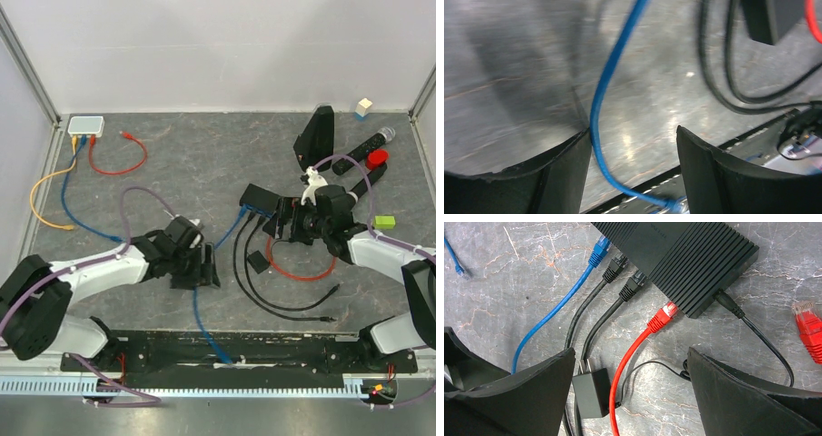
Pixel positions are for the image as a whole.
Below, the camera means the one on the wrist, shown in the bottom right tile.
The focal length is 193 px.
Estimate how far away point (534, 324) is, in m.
0.286
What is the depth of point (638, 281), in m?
0.183
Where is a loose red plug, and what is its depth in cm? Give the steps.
Location: (809, 326)
Endpoints: (804, 301), (819, 364)
Apparent size = sqrt((819 - 804)**2 + (364 - 301)**2) = 65 px
Actual size ~ 4.4 cm
Depth = focal length * actual size / apparent size = 193 * 4.4 / 65 = 13.1 cm
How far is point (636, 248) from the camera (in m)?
0.166
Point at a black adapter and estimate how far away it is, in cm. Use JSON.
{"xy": [589, 392], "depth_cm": 20.6}
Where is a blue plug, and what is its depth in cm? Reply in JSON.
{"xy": [600, 247], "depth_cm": 19.8}
